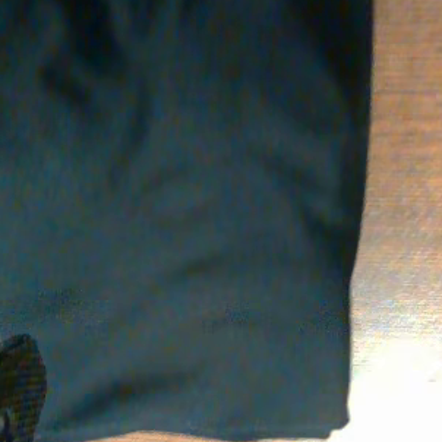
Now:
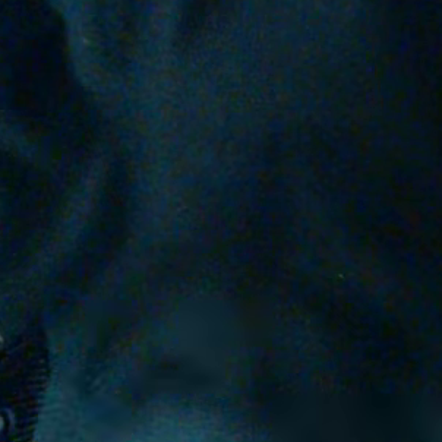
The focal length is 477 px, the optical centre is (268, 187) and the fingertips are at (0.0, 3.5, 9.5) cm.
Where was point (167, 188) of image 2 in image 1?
[172, 107]
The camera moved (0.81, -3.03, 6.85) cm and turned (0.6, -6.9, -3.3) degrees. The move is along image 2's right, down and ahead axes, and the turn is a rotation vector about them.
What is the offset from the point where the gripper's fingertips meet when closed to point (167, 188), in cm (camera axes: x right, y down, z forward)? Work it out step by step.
In image 1: (172, 107)
Lens distortion: small
Without the rotation = (172, 107) rotated by (-0.6, 6.9, 3.3) degrees = (235, 110)
Shift in y = 110 − 188 = -78 px
Pixels from centre = 110 − 187 = -77 px
Depth = (focal length × move down − pixels from centre × move ahead) ÷ shift = (477 × (-3.03) − (-77) × 6.85) ÷ (-78) = (-1445.31 − (-527.45)) ÷ (-78) = -917.86 ÷ (-78) = 11.8 cm
Right of the camera = (x − centre x) × depth ÷ focal length = (167 − 268) × 11.8 ÷ 477 = -2.5 cm
Down from the camera = (y − centre y) × depth ÷ focal length = (188 − 187) × 11.8 ÷ 477 = 0.0 cm
Offset = (right, down, depth) − fingertips = (-2.5, 0.0, 11.8) − (0.0, 3.5, 9.5) = (-2.5, -3.5, 2.3) cm
Between the fingers? no
